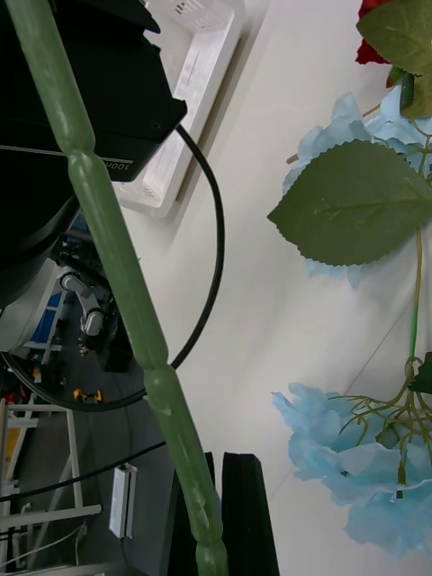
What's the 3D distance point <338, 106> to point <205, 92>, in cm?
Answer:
37.0 centimetres
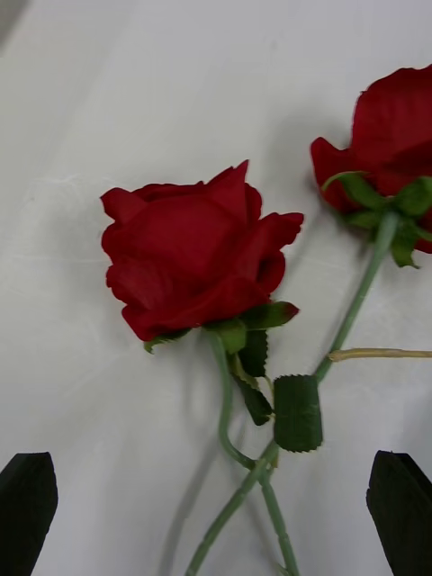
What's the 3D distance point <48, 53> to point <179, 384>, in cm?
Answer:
18.6 centimetres
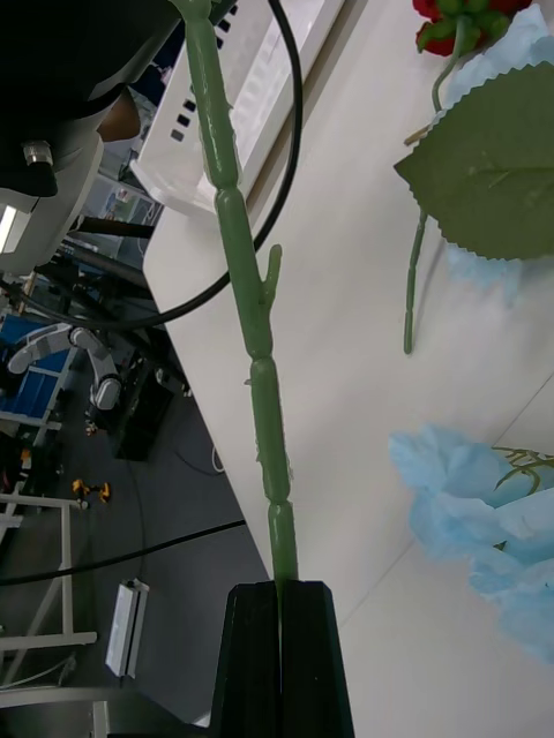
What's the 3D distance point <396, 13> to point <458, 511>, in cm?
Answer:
50.6 centimetres
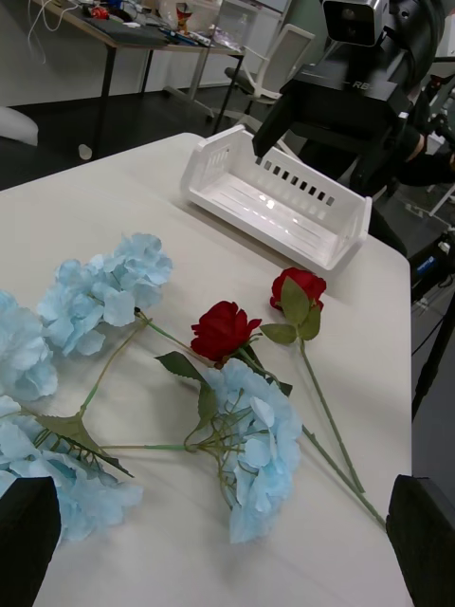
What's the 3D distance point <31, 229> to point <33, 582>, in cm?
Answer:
53.9 centimetres
